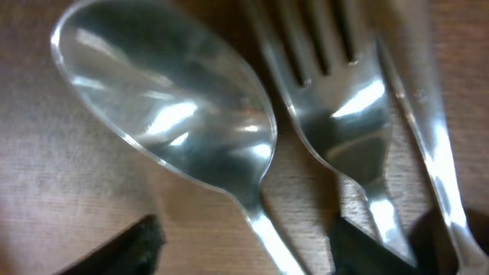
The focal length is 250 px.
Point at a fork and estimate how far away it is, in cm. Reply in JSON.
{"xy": [335, 98], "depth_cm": 7.2}
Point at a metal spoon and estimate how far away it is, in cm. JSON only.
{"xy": [153, 72], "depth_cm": 7.2}
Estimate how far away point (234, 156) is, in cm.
8.4
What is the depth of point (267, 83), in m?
0.073
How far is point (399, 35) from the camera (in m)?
0.064
